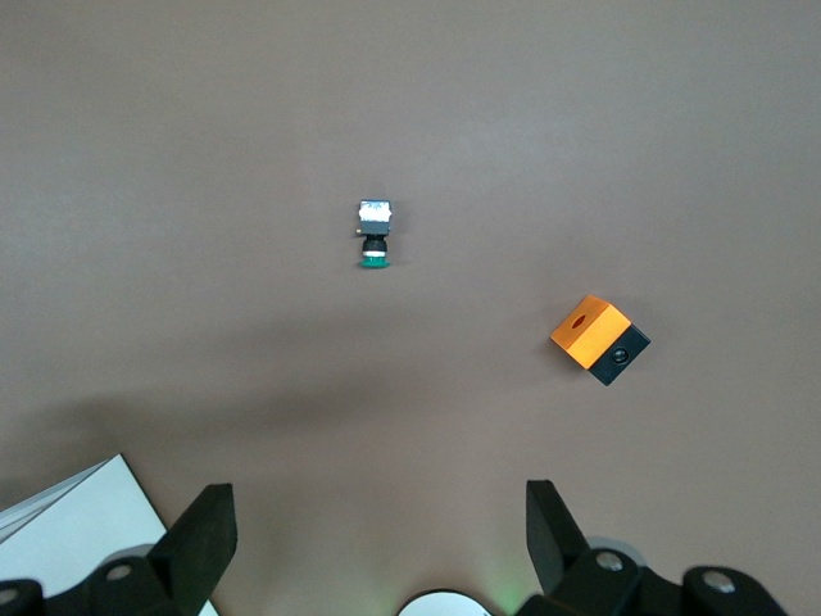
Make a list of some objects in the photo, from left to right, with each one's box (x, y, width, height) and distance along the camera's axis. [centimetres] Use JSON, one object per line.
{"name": "small teal plastic part", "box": [360, 257, 30, 11], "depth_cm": 58.7}
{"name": "orange and black block", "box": [550, 295, 100, 90], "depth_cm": 54.7}

